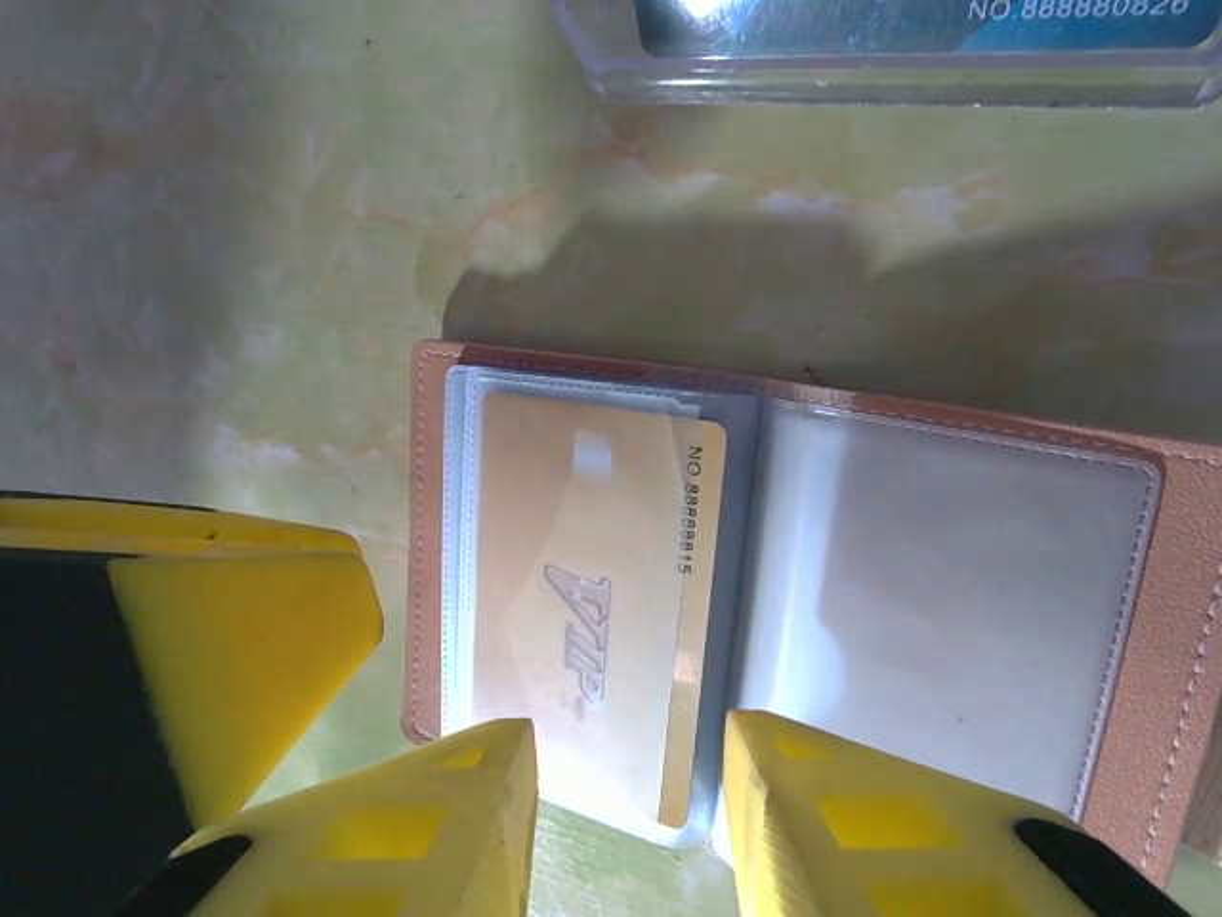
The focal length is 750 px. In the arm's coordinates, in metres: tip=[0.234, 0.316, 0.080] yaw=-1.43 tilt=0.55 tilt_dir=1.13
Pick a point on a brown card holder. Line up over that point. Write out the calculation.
Brown card holder: pixel (1165, 682)
Where the gripper would land: (756, 616)
Offset right in the picture ≈ 0.063 m
Offset up in the picture ≈ -0.001 m
Picture right, in the arm's axes = (cos(yaw), sin(yaw)) = (cos(-1.43), sin(-1.43)) = (0.140, -0.990)
Picture up, in the arm's axes = (-sin(yaw), cos(yaw)) = (0.990, 0.140)
Move = offset right · picture right + offset up · picture up = 0.063 · (0.140, -0.990) + (-0.001) · (0.990, 0.140) = (0.008, -0.063) m
Goal = tip + move = (0.234, 0.316) + (0.008, -0.063) = (0.242, 0.253) m
Distance to move = √(0.008² + (-0.063)²) = 0.064 m
Lined up already (within 0.02 m)? 0.064 ≥ 0.02, so no
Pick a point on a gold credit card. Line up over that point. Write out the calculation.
Gold credit card: pixel (600, 497)
Where the gripper would land: (756, 616)
Offset right in the picture ≈ -0.031 m
Offset up in the picture ≈ 0.021 m
Picture right, in the arm's axes = (cos(yaw), sin(yaw)) = (cos(-1.43), sin(-1.43)) = (0.140, -0.990)
Picture up, in the arm's axes = (-sin(yaw), cos(yaw)) = (0.990, 0.140)
Move = offset right · picture right + offset up · picture up = -0.031 · (0.140, -0.990) + 0.021 · (0.990, 0.140) = (0.016, 0.034) m
Goal = tip + move = (0.234, 0.316) + (0.016, 0.034) = (0.250, 0.350) m
Distance to move = √(0.016² + 0.034²) = 0.038 m
Lined up already (within 0.02 m)? 0.038 ≥ 0.02, so no
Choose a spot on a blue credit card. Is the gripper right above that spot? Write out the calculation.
Blue credit card: pixel (732, 29)
Where the gripper would land: (756, 616)
Offset right in the picture ≈ -0.004 m
Offset up in the picture ≈ 0.103 m
Picture right, in the arm's axes = (cos(yaw), sin(yaw)) = (cos(-1.43), sin(-1.43)) = (0.140, -0.990)
Picture up, in the arm's axes = (-sin(yaw), cos(yaw)) = (0.990, 0.140)
Move = offset right · picture right + offset up · picture up = -0.004 · (0.140, -0.990) + 0.103 · (0.990, 0.140) = (0.101, 0.018) m
Goal = tip + move = (0.234, 0.316) + (0.101, 0.018) = (0.335, 0.334) m
Distance to move = √(0.101² + 0.018²) = 0.103 m
Lined up (within 0.02 m)? 0.103 ≥ 0.02, so no
